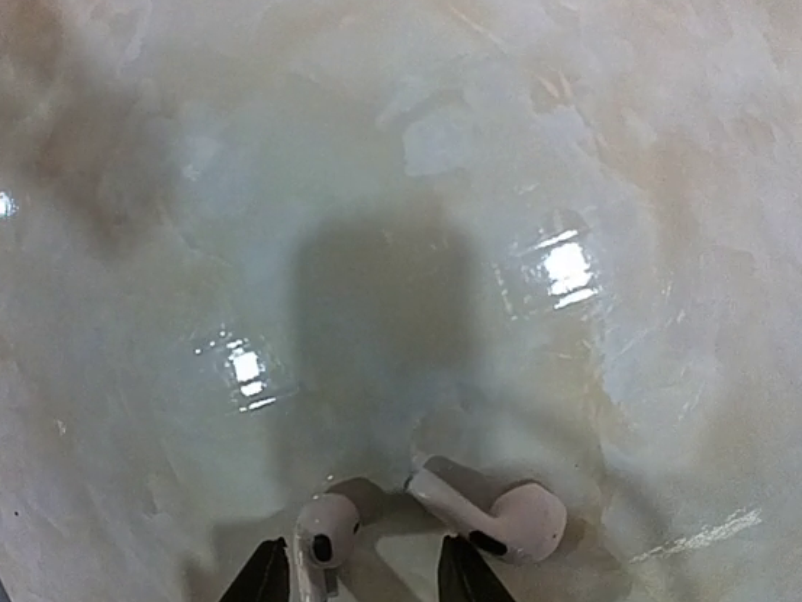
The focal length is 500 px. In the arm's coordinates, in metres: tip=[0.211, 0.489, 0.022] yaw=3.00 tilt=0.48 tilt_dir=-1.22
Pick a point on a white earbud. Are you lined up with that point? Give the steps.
White earbud: at (521, 530)
Where the gripper would land: (373, 542)
Offset right in the image ≈ 0.032 m
Offset up in the image ≈ 0.008 m
Image right, in the arm's axes = (cos(yaw), sin(yaw)) = (cos(3.00), sin(3.00)) = (-0.990, 0.141)
Image up, in the arm's axes = (-sin(yaw), cos(yaw)) = (-0.141, -0.990)
Move = offset right × image right + offset up × image up = 0.032 × (-0.990, 0.141) + 0.008 × (-0.141, -0.990) = (-0.033, -0.003) m
New position = tip + move = (0.211, 0.489) + (-0.033, -0.003) = (0.178, 0.486) m
Length of the move = √((-0.033)² + (-0.003)²) = 0.033 m
Lined up (within 0.02 m)? 0.033 ≥ 0.02, so no
